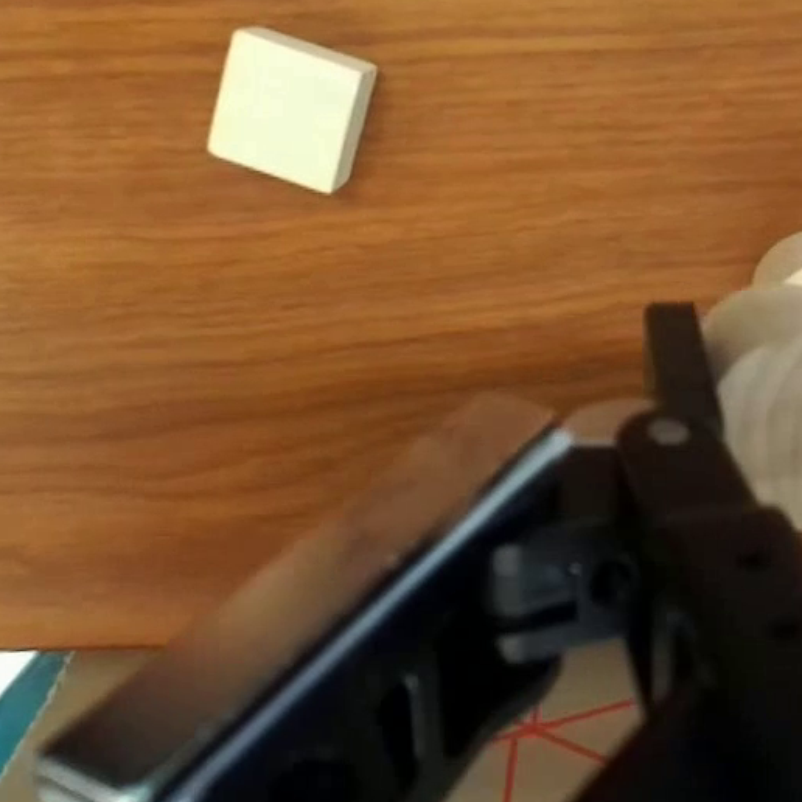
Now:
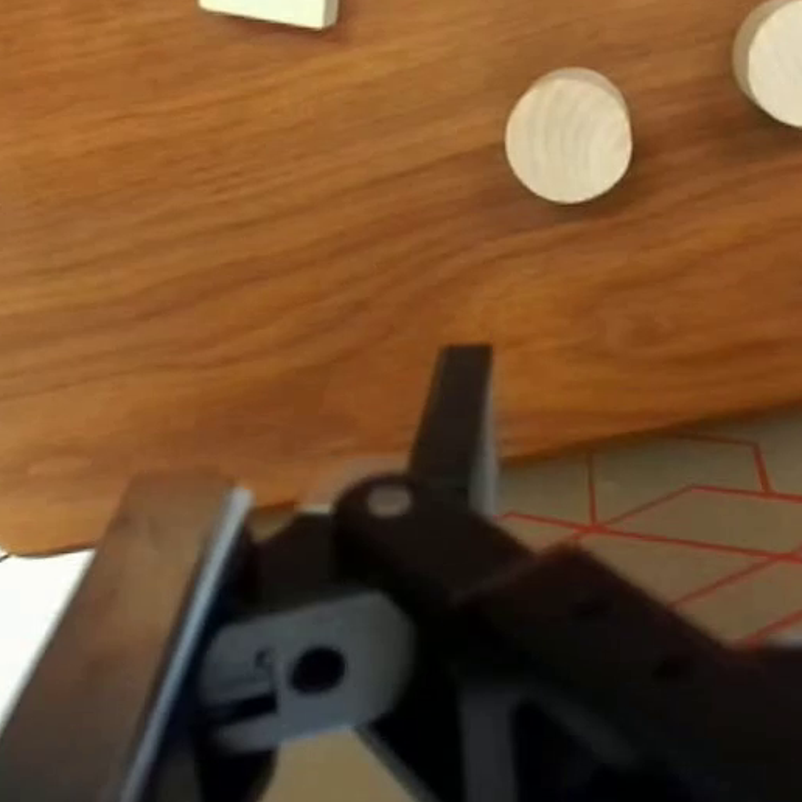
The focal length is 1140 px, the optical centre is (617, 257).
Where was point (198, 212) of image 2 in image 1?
[176, 344]
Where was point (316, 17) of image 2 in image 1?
[325, 181]
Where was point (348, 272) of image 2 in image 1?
[321, 429]
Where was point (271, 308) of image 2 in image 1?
[236, 451]
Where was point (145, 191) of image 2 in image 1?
[125, 315]
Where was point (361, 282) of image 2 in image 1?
[332, 441]
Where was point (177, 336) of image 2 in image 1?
[136, 462]
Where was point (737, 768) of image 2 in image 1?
on the gripper
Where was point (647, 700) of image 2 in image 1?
on the gripper
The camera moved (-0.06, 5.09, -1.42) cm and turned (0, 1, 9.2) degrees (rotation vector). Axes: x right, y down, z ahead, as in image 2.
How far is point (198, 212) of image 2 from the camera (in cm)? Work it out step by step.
In image 1: (176, 344)
Lens distortion: small
With the camera's turn undone = (176, 344) rotated by (0, -1, -9.2) degrees = (173, 416)
Disparity in y = 416 - 212 = 204 px
Pixels from centre = 416 - 257 = 159 px
Depth = (focal length × move down - pixels from centre × move ahead) / disparity = (1140 × 5.09 - 159 × (-1.42)) / 204 = (5802.6 - (-225.78)) / 204 = 6028.38 / 204 = 29.6 cm
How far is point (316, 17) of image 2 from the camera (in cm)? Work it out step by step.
In image 1: (325, 181)
Lens distortion: small
With the camera's turn undone = (325, 181) rotated by (0, -1, -9.2) degrees = (295, 230)
Disparity in y = 230 - 17 = 213 px
Pixels from centre = 230 - 257 = -27 px
Depth = (focal length × move down - pixels from centre × move ahead) / disparity = (1140 × 5.09 - (-27) × (-1.42)) / 213 = (5802.6 - 38.34) / 213 = 5764.26 / 213 = 27.1 cm
